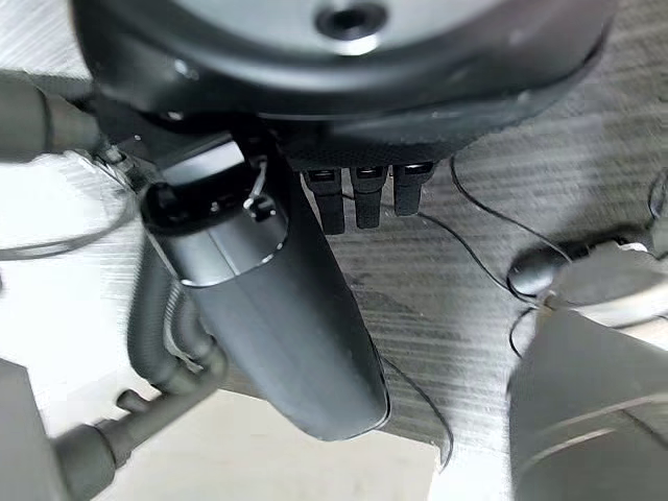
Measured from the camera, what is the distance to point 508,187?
1.792 ft

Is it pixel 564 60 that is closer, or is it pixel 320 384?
pixel 564 60

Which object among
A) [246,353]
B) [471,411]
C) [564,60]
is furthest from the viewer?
[471,411]

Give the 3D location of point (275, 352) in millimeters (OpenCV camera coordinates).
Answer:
(-15, 22, 77)

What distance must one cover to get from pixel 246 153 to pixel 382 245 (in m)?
0.62

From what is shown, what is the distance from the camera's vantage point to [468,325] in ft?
2.09

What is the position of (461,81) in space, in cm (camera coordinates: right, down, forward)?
(2.0, -2.8, 5.0)

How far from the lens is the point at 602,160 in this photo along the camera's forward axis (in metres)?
0.48

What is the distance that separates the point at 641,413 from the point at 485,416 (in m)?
0.59

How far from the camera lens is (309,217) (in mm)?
73

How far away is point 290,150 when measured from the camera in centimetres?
7.0

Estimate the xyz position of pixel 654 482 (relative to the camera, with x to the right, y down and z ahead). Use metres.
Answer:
(0.141, 0.097, 0.133)

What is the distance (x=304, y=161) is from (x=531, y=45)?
1.86 inches

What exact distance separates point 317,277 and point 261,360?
25 millimetres

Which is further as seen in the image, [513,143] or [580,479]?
[513,143]

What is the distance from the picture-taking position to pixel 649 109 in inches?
17.62

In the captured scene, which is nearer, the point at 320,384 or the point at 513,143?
the point at 320,384

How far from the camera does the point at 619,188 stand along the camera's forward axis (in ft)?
1.59

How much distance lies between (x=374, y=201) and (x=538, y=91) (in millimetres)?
105

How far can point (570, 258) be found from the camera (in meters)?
0.53

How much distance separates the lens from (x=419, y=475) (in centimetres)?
65.1

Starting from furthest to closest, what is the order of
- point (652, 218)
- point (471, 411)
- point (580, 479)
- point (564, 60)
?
point (471, 411) > point (652, 218) > point (580, 479) > point (564, 60)

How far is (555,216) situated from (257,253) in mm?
607
